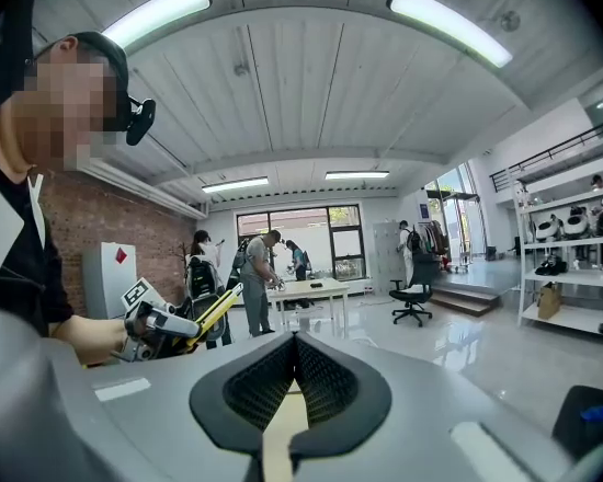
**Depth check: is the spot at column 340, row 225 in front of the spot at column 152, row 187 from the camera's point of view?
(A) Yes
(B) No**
B

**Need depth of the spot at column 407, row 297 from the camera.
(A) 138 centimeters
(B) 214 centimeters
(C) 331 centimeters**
B

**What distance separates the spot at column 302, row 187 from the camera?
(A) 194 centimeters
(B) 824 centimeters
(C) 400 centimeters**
C

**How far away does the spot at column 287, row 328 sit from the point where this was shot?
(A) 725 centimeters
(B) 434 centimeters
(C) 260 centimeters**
C

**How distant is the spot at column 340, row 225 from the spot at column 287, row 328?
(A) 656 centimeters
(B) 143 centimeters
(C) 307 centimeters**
C

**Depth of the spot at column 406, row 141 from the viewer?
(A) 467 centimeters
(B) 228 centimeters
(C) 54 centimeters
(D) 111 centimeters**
B

